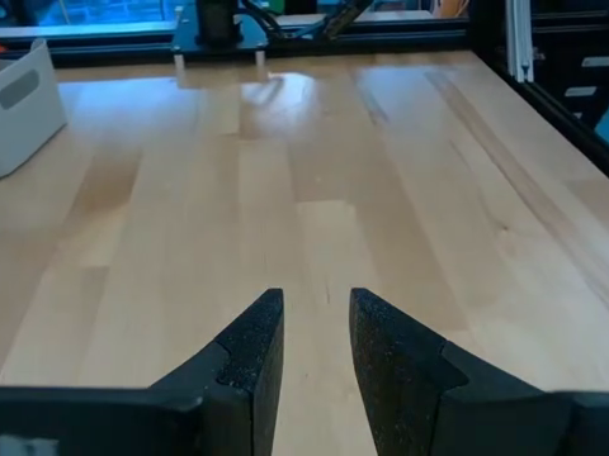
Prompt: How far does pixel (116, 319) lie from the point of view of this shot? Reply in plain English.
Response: Pixel (116, 319) sits 25.7 cm from the camera.

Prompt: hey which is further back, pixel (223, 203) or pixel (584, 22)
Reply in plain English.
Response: Of pixel (223, 203) and pixel (584, 22), the camera is farther from pixel (584, 22).

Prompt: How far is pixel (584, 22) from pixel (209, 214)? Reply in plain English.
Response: distance from pixel (584, 22) to pixel (209, 214) is roughly 63.1 cm

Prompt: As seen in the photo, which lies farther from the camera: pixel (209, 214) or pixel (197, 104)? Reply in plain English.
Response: Of pixel (209, 214) and pixel (197, 104), the more remote from the camera is pixel (197, 104).

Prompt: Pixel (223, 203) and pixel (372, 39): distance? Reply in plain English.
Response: A string stretched from pixel (223, 203) to pixel (372, 39) would measure 37.4 cm.

